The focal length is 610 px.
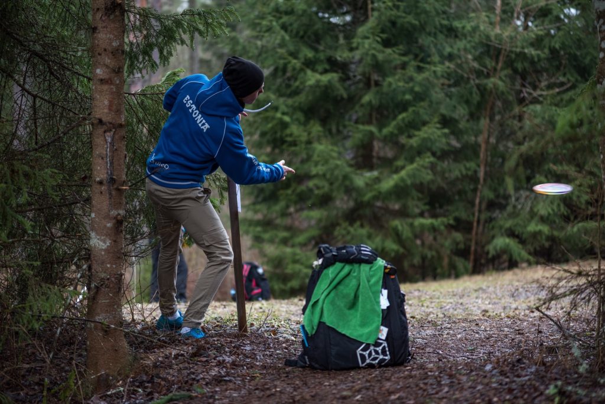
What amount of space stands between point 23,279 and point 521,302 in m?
6.31

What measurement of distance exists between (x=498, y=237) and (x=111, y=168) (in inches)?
449

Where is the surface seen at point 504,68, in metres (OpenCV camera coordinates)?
(4.82, -3.18, 14.57)

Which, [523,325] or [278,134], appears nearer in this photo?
[523,325]

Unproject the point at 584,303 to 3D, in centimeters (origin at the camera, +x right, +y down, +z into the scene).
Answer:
(178, 65, 388)

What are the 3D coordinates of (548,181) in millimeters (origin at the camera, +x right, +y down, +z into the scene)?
(5598, -477, 13930)

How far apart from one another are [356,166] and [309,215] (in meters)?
1.82

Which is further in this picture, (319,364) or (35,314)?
(319,364)

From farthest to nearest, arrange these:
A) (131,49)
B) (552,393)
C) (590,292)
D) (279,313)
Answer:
(279,313) → (131,49) → (590,292) → (552,393)

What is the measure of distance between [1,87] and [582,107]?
14.0ft

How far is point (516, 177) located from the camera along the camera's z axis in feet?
45.2

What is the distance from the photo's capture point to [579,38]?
14.0 m

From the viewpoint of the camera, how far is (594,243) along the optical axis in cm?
372

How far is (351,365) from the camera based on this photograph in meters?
4.15

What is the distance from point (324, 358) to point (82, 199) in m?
2.19

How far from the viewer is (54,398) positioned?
3893 mm

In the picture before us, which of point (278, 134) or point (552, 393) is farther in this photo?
point (278, 134)

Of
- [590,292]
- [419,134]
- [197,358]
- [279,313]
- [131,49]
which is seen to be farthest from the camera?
[419,134]

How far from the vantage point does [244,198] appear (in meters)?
15.6

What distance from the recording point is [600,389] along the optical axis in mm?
3143

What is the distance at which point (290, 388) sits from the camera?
3.87 m

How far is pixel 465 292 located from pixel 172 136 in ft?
22.4

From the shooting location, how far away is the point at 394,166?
13.6 meters
